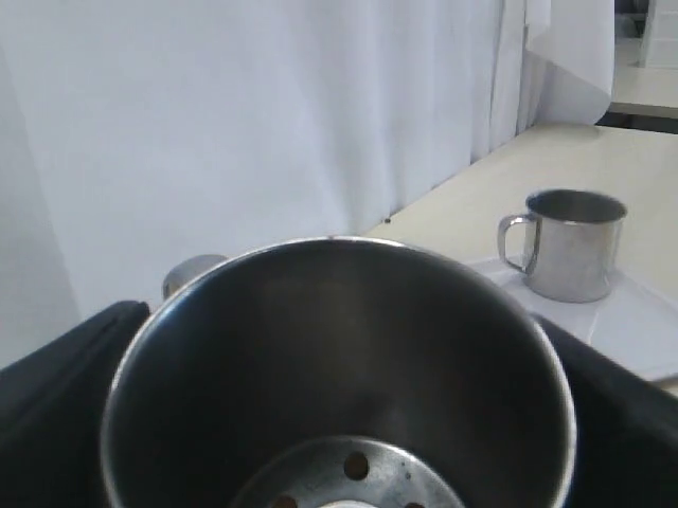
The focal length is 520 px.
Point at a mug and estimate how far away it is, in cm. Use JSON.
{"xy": [573, 232], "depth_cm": 44.9}
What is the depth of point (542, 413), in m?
0.090
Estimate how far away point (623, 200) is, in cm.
67.9
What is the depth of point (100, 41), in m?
0.343
